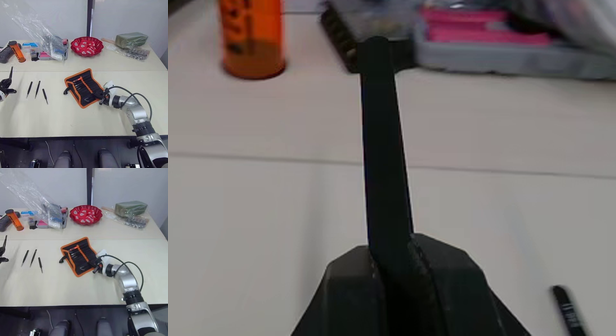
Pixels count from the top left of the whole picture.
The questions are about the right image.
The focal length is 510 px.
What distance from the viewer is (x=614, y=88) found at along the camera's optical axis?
14.99 inches

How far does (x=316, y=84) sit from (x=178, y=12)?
186 millimetres

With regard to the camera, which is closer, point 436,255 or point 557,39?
point 436,255

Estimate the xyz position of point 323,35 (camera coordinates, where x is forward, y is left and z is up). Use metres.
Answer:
(0.424, 0.057, 0.109)

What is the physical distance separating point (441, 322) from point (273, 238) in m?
0.17

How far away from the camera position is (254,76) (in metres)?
0.35

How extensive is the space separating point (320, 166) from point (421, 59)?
14.4cm

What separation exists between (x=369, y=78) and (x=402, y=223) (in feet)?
0.13

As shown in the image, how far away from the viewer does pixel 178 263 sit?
207mm

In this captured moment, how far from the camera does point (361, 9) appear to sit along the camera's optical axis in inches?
15.50

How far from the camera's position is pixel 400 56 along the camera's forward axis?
0.37m

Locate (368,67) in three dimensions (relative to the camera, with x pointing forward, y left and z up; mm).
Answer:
(123, 6, 24)

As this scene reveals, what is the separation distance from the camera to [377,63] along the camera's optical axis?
0.12m

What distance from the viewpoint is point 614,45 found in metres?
0.34

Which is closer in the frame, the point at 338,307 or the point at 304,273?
the point at 338,307

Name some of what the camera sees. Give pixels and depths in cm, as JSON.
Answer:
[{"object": "tweezers", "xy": [383, 143], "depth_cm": 10.8}]

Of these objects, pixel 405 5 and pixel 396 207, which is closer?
pixel 396 207

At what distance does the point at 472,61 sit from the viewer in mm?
375
